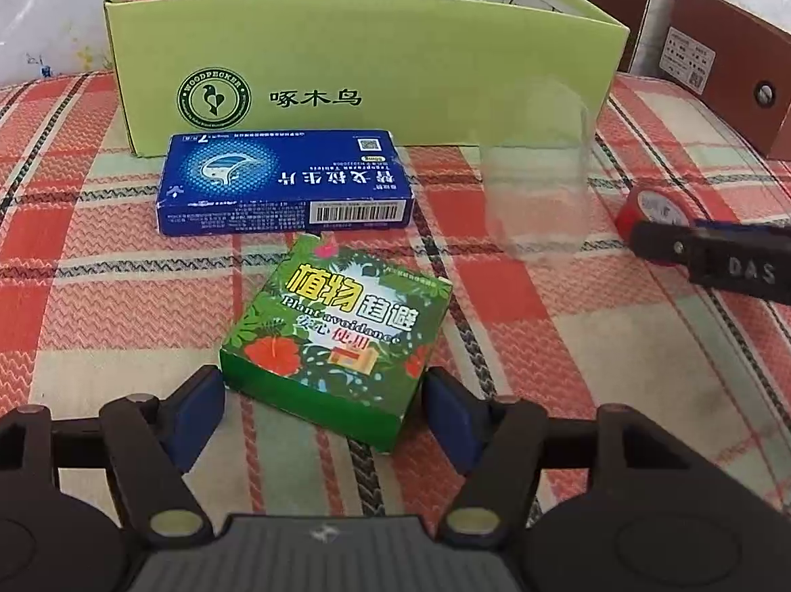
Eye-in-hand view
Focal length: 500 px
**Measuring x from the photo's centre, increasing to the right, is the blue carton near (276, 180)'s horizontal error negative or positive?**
negative

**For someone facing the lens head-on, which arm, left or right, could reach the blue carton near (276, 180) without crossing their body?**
right

